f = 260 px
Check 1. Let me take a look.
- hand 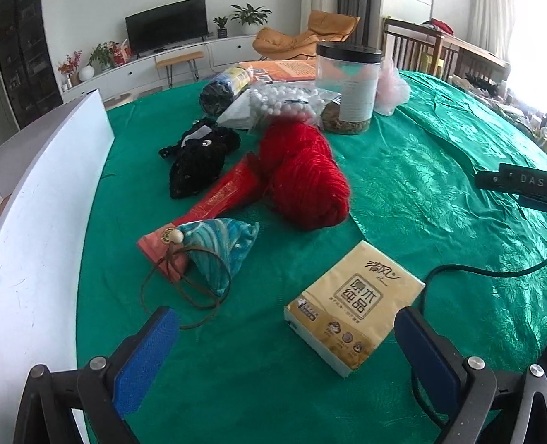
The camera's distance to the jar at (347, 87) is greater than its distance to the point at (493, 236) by 7.8 cm.
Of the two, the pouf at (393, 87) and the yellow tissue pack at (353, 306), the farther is the pouf.
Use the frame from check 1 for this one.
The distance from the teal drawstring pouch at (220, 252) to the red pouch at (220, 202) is 5.4 cm.
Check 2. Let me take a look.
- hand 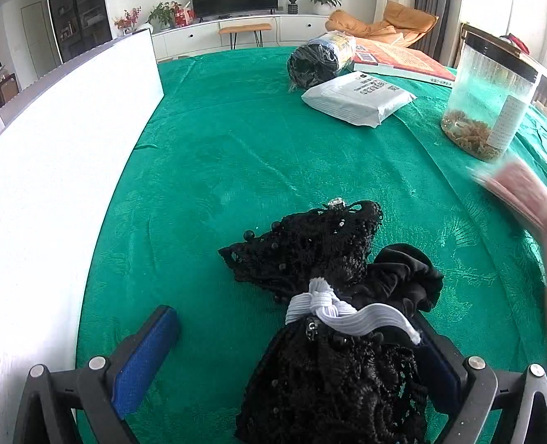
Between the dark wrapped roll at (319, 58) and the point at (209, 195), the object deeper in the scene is the dark wrapped roll at (319, 58).
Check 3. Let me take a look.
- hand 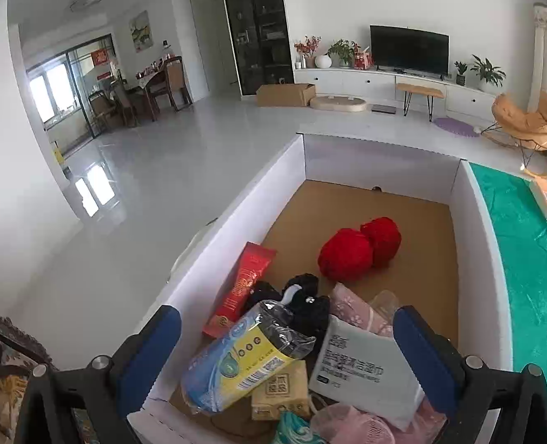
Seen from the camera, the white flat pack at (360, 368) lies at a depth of 18.6 cm.
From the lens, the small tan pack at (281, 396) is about 19.6 cm away.
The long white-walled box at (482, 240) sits 21.7 cm from the camera.
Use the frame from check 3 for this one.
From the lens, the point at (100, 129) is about 375.3 cm away.
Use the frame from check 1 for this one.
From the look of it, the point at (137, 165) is 29.7 cm from the camera.
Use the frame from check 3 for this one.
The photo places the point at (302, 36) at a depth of 243.2 cm.
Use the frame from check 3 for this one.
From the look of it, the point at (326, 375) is 20.5 cm from the camera.
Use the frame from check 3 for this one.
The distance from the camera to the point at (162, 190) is 179.2 cm.
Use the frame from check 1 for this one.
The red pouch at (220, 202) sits 20.3 cm from the camera.
